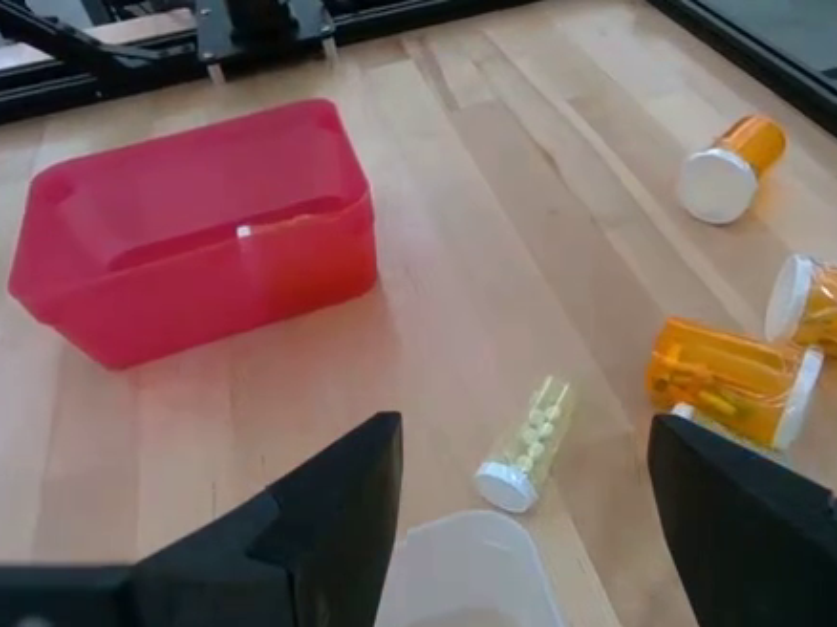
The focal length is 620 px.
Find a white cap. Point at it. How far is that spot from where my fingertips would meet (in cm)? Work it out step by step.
Where the fingertips would meet: pixel (527, 449), depth ~ 10.9 cm
White cap: pixel (717, 188), depth ~ 37.1 cm
Forward = object depth - fingertip depth = 37.1 - 10.9 = 26.2 cm
Right of the fingertips ~ 14.1 cm
Down from the fingertips ~ -11.3 cm
Total distance = sqrt(forward**2 + right**2 + down**2) = sqrt(26.2**2 + 14.1**2 + (-11.3)**2) = 31.8 cm
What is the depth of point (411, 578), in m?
0.230
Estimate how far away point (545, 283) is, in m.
0.364
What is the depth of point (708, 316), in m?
0.339
